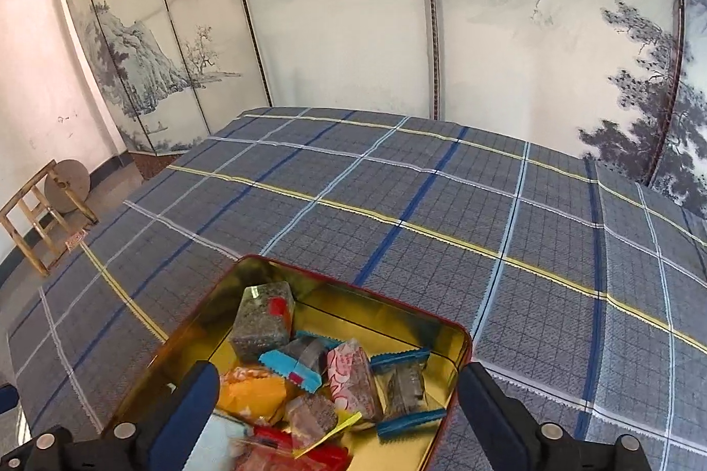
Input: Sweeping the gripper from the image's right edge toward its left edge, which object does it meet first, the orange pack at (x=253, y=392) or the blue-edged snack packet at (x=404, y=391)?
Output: The blue-edged snack packet
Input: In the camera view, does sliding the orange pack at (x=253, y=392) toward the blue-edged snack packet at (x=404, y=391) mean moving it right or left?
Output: Right
